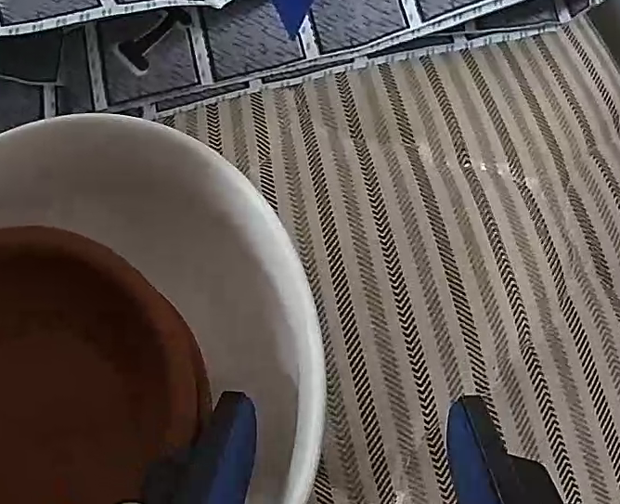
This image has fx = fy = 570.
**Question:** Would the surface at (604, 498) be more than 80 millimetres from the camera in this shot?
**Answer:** Yes

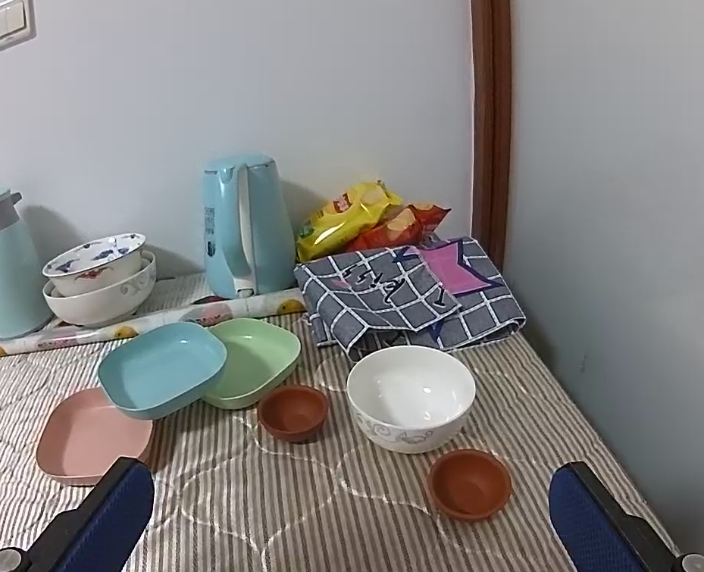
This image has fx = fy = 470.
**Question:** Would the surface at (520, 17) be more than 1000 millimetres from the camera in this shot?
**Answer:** No

